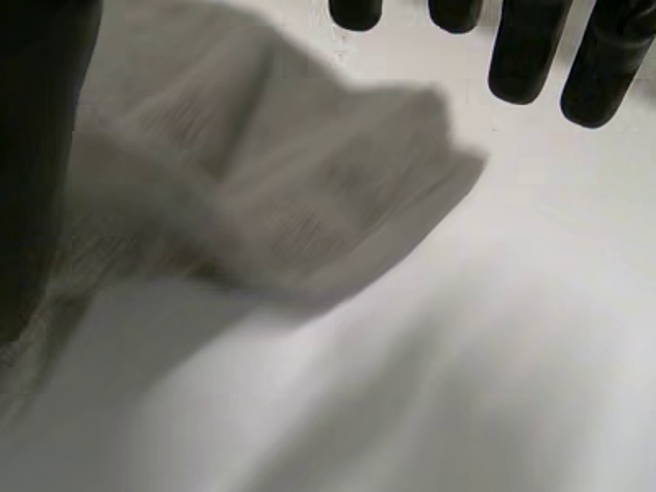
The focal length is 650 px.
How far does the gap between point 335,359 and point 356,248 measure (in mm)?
76

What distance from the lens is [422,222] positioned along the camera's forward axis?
0.343m

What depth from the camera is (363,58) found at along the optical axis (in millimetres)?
526

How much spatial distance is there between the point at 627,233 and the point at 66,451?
0.323m

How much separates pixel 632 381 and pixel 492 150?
196 mm

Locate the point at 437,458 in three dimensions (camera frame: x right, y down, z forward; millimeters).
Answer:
(39, 76, 230)

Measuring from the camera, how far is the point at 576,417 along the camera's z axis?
0.258 metres

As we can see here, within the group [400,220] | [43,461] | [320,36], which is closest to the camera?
[43,461]

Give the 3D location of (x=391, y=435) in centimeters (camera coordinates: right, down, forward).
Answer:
(2.3, 6.9, 23.4)

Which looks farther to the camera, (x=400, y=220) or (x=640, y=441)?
(x=400, y=220)

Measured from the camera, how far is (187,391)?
9.09 inches

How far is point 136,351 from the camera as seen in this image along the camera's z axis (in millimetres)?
240

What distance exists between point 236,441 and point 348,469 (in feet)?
0.129

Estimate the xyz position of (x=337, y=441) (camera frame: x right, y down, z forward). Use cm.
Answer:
(0.3, 6.9, 22.7)

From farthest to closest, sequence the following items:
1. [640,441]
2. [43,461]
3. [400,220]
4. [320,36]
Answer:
[320,36], [400,220], [640,441], [43,461]

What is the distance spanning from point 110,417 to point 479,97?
0.383 meters

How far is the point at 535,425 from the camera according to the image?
251 millimetres

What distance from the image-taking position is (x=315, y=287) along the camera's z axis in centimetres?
28.6

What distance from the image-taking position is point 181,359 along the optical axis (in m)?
0.241

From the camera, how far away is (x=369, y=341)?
266 mm

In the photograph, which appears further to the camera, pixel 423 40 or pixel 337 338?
pixel 423 40

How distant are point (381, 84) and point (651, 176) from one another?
205 mm

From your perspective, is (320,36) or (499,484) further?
(320,36)
